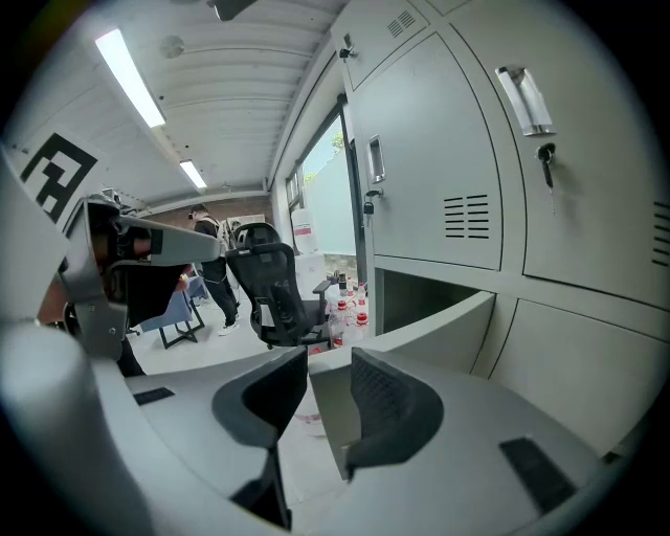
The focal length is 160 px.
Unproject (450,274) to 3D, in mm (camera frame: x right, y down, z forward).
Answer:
(188, 4, 214)

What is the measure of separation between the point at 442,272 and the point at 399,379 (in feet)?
0.74

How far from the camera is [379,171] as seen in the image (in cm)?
29.5

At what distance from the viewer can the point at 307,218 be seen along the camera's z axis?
1.54 meters

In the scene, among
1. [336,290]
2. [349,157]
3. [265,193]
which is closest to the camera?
[349,157]

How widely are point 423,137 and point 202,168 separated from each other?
4027 millimetres

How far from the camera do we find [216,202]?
343.9 centimetres

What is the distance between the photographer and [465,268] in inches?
7.52

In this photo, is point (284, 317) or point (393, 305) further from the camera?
point (284, 317)

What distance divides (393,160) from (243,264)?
0.91 metres

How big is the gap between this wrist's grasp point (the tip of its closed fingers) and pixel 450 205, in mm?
255

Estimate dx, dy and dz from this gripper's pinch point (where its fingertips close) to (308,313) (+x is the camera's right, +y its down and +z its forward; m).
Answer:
(-0.172, 0.267, 1.090)

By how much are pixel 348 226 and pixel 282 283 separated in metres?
1.20

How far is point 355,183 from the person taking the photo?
1.38 m

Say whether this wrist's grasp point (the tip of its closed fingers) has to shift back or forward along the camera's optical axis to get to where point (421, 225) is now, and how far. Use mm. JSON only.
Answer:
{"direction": "forward", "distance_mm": 139}

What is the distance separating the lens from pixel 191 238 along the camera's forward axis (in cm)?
10.7

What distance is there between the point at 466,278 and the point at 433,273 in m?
0.06

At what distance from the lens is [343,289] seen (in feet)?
5.36

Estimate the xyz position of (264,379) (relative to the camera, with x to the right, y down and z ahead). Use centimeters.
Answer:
(-3.2, 5.2, 6.4)

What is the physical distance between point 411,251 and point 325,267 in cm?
138.6

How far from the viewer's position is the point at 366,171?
0.33m

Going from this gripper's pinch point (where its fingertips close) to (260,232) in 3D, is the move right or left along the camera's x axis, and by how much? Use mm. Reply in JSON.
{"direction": "left", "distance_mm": 391}

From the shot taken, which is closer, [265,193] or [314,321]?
[314,321]

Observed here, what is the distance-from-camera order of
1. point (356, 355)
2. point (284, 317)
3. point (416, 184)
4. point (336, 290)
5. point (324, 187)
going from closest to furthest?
point (356, 355) < point (416, 184) < point (284, 317) < point (336, 290) < point (324, 187)

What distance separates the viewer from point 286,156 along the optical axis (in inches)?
96.33

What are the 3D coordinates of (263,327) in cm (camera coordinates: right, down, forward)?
(-46.1, 37.1, 99.1)

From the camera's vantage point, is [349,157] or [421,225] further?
[349,157]
